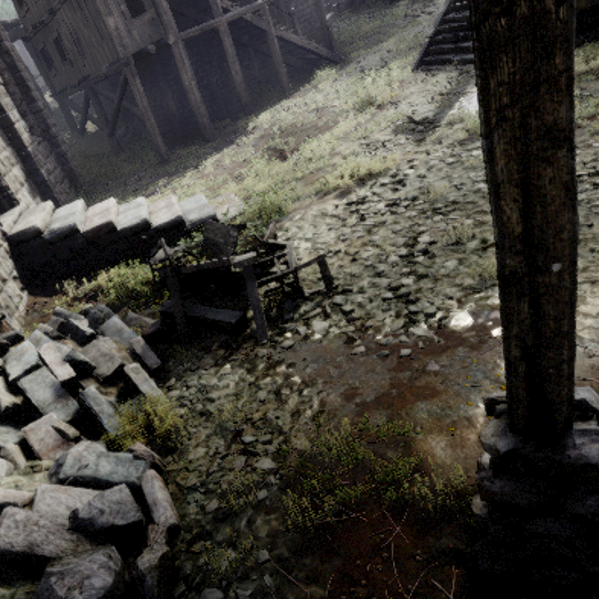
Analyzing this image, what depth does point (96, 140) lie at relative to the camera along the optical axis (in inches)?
1026

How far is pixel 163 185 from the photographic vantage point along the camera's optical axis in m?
17.7

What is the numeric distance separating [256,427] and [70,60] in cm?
2321

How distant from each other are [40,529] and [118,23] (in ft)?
64.9

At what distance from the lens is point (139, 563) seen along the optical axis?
3.55m

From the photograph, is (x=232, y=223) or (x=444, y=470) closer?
(x=444, y=470)

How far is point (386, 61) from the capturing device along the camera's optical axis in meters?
21.8

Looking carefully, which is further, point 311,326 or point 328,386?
point 311,326

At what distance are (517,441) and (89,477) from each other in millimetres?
3941

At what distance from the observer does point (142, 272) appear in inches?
369

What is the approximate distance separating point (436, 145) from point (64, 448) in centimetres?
933

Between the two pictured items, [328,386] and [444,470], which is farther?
[328,386]

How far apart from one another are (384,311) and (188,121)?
19.8 meters

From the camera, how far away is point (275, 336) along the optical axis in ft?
21.7

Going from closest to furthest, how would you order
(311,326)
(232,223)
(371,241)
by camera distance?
1. (311,326)
2. (371,241)
3. (232,223)

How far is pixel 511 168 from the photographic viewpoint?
2.01 m

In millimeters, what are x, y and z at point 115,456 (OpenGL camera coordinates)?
(-1976, -1684, -4845)

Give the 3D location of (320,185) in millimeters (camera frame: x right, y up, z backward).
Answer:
(383, 2467, -11332)

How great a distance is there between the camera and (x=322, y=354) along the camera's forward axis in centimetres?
595

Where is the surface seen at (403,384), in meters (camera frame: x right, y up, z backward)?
(1.02, -0.90, -5.12)

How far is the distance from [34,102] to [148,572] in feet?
61.6

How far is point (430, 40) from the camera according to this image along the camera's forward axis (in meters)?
18.0

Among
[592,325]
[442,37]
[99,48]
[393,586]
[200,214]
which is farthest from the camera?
[99,48]
